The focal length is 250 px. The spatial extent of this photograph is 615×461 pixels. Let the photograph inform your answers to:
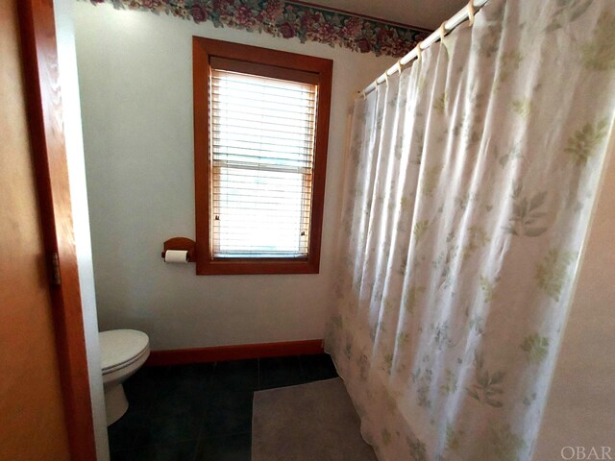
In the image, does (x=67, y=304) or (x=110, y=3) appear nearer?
(x=67, y=304)

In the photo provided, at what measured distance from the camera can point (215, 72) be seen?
1.52 metres

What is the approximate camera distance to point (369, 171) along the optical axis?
146 cm

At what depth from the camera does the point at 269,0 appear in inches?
58.2

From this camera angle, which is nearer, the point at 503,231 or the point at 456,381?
the point at 503,231

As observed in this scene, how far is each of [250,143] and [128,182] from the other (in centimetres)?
80

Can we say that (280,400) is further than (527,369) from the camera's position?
Yes

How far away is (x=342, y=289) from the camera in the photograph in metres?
1.80

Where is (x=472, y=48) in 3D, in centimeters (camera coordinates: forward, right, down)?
(78, 52, -58)

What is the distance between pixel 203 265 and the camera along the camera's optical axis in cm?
170

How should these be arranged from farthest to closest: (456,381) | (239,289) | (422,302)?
(239,289)
(422,302)
(456,381)

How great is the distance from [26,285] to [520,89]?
1279 millimetres

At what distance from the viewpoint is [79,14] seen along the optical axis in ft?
4.37

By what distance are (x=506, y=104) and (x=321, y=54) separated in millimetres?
1317

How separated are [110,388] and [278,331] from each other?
1.03 metres

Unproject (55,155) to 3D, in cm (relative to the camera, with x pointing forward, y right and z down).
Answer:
(59, -61, -18)

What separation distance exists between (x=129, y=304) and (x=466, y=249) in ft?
6.51

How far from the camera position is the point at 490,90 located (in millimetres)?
741

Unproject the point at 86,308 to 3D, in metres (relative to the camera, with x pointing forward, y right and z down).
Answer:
(0.79, -0.71, 0.25)

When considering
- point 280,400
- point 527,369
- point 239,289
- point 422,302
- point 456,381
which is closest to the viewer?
point 527,369

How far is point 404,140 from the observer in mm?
1131

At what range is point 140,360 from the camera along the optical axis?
4.53ft

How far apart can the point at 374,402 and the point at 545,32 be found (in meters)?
1.53
